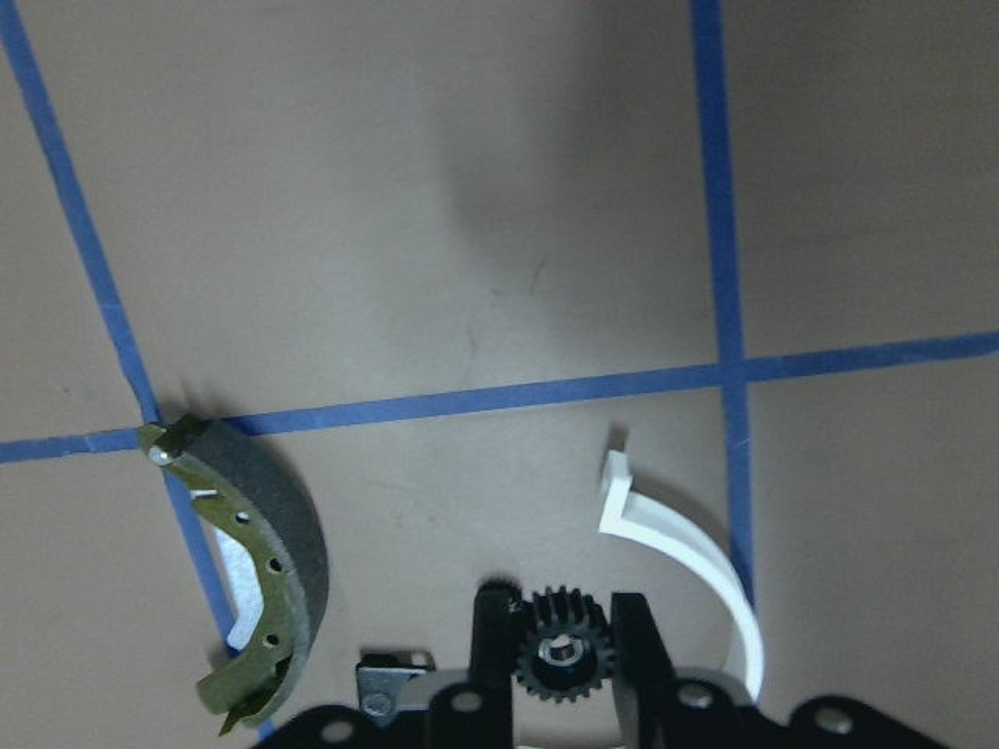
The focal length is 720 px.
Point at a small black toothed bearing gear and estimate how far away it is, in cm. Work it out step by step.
Position in the image: (570, 640)
Opposite edges: (524, 639), (612, 650)
Span in pixels = √((612 − 524)² + (650 − 639)²) = 89 px
True span ≈ 1.7 cm
Depth = focal length × true span / span in pixels = 720 × 1.7 / 89 = 13.8 cm
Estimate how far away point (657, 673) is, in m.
0.121
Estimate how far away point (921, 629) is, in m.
0.330
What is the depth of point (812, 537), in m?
0.314
